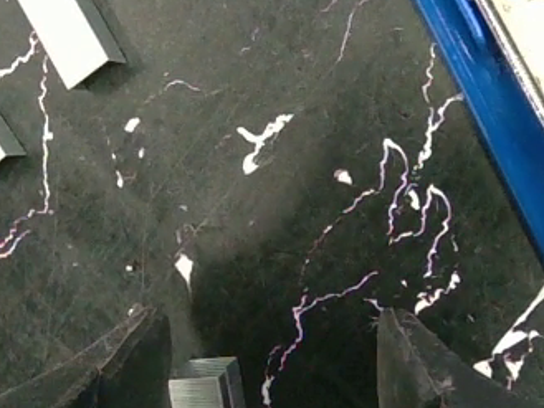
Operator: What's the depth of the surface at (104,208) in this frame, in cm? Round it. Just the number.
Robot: 17
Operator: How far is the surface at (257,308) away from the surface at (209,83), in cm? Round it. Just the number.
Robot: 5
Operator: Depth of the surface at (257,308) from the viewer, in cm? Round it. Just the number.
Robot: 16
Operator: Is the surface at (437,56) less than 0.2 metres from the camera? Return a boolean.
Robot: true
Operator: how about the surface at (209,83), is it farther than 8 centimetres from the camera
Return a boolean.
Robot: true
